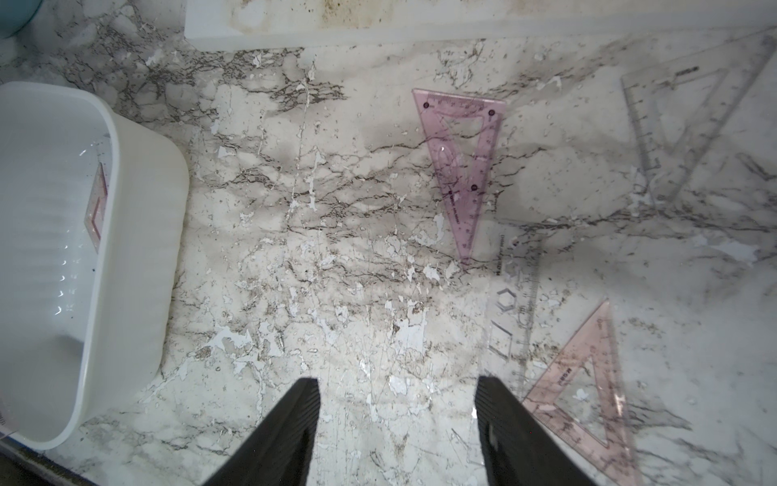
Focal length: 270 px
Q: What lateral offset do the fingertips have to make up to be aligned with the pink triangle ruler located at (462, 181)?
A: Right 2.0 inches.
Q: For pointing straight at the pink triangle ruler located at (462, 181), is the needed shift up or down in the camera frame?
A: Up.
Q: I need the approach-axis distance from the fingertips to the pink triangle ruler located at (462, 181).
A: 5.1 inches.
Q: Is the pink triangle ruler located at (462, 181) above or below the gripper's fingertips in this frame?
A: Above.
